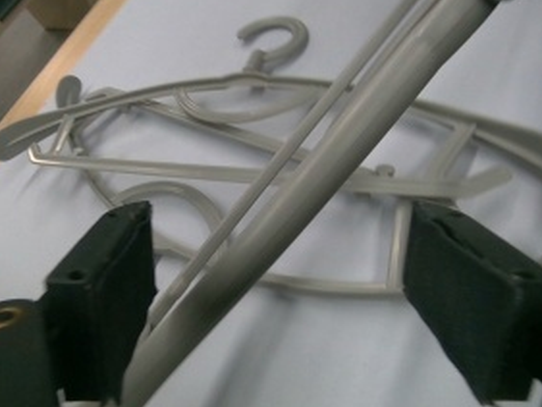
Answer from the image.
Pixel (130,238) appears at a camera distance of 8.6 cm.
Pixel (442,189) lies at roughly 22.0 cm from the camera.
The camera is separated from pixel (128,182) by 32.9 cm.
Between pixel (66,247) and pixel (161,31), the one that comes first in depth is pixel (66,247).
Pixel (498,27) is at a depth of 28.8 cm.
The estimated depth of pixel (49,51) from the camera is 176.8 cm.
